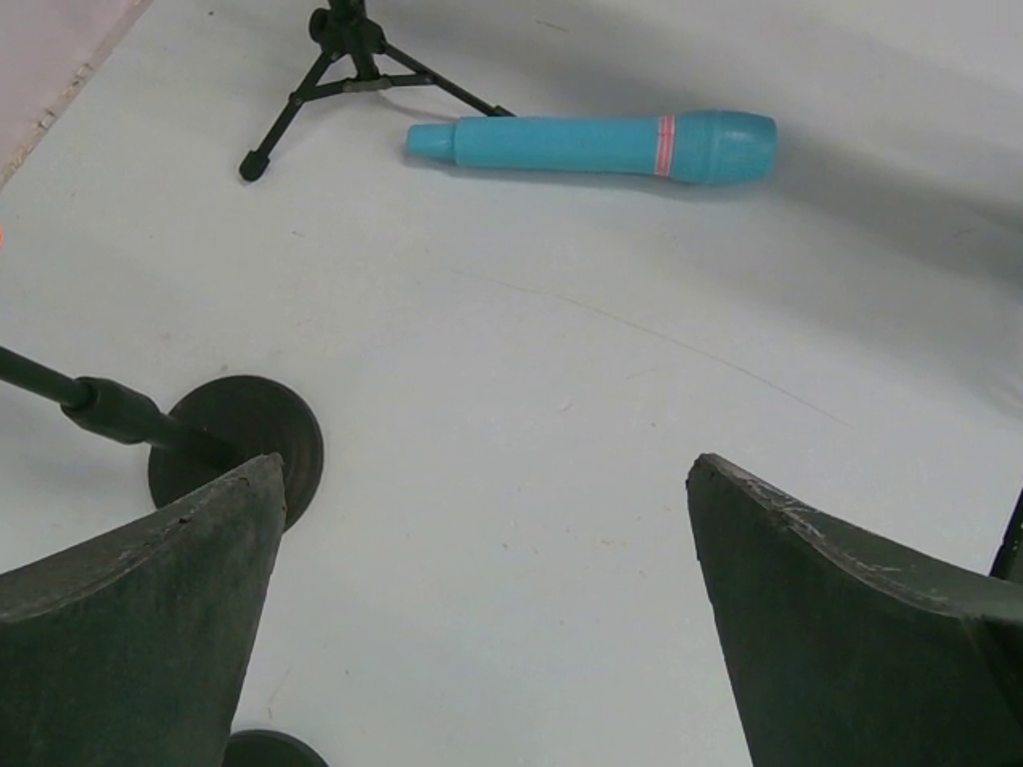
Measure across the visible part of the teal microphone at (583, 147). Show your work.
Actual size ≈ 23.6 cm
Edge pixels: (406, 147), (776, 147)
Size in pixels = 776 − 406 = 370 px
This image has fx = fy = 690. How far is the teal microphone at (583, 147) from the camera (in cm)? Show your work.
Distance = focal length × actual size ÷ size in pixels = 690 × 23.6 ÷ 370 = 44.0 cm
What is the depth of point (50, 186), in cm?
51.4
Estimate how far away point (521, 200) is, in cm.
46.2
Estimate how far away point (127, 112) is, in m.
0.526
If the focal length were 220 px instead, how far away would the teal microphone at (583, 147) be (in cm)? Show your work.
Distance = focal length × actual size ÷ size in pixels = 220 × 23.6 ÷ 370 = 14.0 cm
